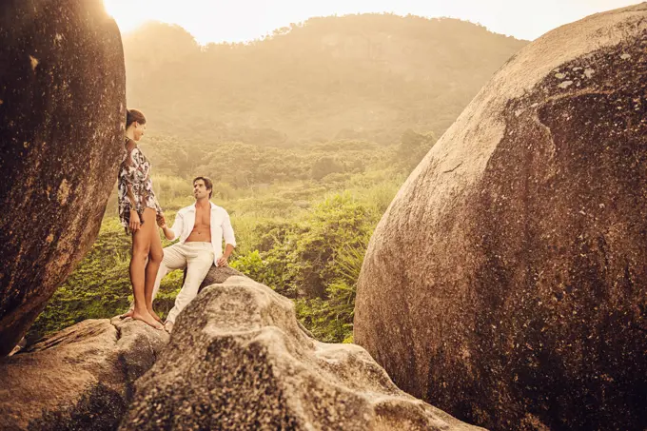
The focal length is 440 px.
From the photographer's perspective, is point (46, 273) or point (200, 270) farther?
point (200, 270)

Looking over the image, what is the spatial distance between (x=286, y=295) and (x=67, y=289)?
296 cm

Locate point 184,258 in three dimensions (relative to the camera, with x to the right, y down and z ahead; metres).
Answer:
(-1.29, 0.40, 4.07)

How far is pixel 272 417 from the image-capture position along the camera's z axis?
1.19 m

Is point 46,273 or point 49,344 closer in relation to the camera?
point 46,273

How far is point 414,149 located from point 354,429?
17421mm

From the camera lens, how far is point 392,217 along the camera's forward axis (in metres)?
2.91

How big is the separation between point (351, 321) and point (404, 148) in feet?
47.2

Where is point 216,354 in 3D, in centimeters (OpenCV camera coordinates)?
(-34, 44, 138)

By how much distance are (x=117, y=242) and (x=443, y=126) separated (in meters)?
25.2

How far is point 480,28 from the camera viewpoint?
53875 mm

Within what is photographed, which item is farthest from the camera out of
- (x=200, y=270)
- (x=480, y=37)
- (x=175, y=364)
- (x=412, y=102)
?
(x=480, y=37)

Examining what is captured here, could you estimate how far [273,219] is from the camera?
9.52 m

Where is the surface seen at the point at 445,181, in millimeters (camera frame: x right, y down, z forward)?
(692, -194, 2482)

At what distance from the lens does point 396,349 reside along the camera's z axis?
2674 millimetres

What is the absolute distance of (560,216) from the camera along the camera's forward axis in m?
1.95

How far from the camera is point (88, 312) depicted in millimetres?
5402

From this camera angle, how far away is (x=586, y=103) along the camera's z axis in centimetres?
201

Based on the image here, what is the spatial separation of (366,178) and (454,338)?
1328 centimetres

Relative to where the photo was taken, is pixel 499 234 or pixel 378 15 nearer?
pixel 499 234

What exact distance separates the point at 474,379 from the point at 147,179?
2325 mm

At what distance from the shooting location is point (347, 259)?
17.6 ft

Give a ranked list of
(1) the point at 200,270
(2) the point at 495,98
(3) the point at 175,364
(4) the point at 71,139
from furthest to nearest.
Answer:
(1) the point at 200,270 > (2) the point at 495,98 > (4) the point at 71,139 > (3) the point at 175,364
